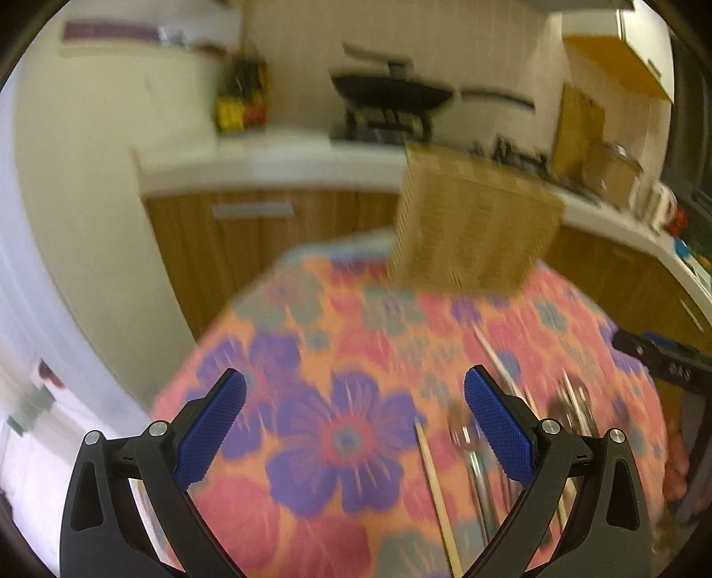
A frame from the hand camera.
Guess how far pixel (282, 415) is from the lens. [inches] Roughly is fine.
It's about 7 inches away.
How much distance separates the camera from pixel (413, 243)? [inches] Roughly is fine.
It's 11 inches away.
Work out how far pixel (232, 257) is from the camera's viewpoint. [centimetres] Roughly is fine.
It's roughly 48 centimetres from the lens.
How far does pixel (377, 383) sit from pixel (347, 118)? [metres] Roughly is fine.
0.65 metres or so.
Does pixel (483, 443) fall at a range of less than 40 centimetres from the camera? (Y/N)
Y
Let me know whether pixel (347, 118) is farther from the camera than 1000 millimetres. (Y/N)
N
